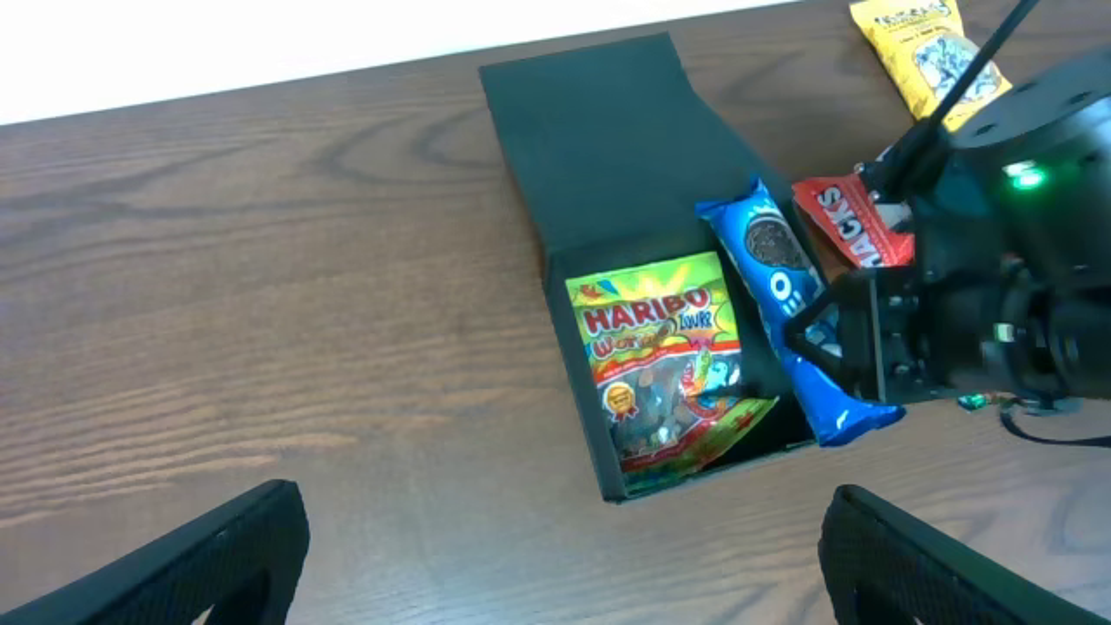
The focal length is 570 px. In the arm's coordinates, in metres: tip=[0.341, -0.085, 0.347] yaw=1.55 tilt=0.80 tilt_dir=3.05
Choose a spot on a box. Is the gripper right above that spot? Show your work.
Box: at (622, 150)
Spot straight below the gripper: (522, 511)
Offset right in the image ~ 0.075 m
Offset up in the image ~ 0.297 m
Image right, in the arm's axes = (cos(yaw), sin(yaw)) = (cos(1.55), sin(1.55)) = (0.021, 1.000)
Image up, in the arm's axes = (-sin(yaw), cos(yaw)) = (-1.000, 0.021)
Move = offset right * image right + offset up * image up = 0.075 * (0.021, 1.000) + 0.297 * (-1.000, 0.021) = (-0.295, 0.081) m
Goal = tip + move = (0.341, -0.085) + (-0.295, 0.081) = (0.046, -0.004) m
Length of the move = sqrt((-0.295)**2 + 0.081**2) = 0.306 m
Lined up (within 0.02 m)? 0.306 >= 0.02, so no
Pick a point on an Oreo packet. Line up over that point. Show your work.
Oreo packet: at (776, 269)
Spot straight below the gripper: (522, 511)
Offset right in the image ~ 0.159 m
Offset up in the image ~ 0.151 m
Image right, in the arm's axes = (cos(yaw), sin(yaw)) = (cos(1.55), sin(1.55)) = (0.021, 1.000)
Image up, in the arm's axes = (-sin(yaw), cos(yaw)) = (-1.000, 0.021)
Move = offset right * image right + offset up * image up = 0.159 * (0.021, 1.000) + 0.151 * (-1.000, 0.021) = (-0.148, 0.162) m
Goal = tip + move = (0.341, -0.085) + (-0.148, 0.162) = (0.193, 0.077) m
Length of the move = sqrt((-0.148)**2 + 0.162**2) = 0.219 m
Lined up already (within 0.02 m)? 0.219 >= 0.02, so no
